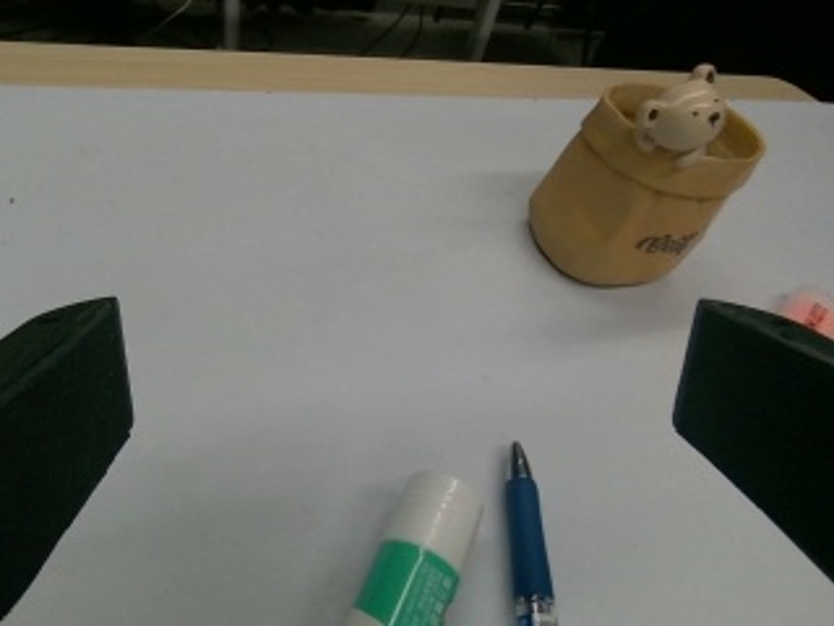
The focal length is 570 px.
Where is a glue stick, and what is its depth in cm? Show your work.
Position in the image: (407, 590)
Endpoints: (382, 543), (459, 576)
Apparent span = √((459 − 382)² + (576 − 543)²) = 84 px
Actual span ≈ 2.3 cm
Distance from the camera = focal length × actual span / apparent span = 570 × 2.3 / 84 = 15.6 cm
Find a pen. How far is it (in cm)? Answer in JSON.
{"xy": [535, 601], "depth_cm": 17.0}
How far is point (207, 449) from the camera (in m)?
0.19
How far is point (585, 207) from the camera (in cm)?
26.8
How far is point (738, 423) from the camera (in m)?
0.08
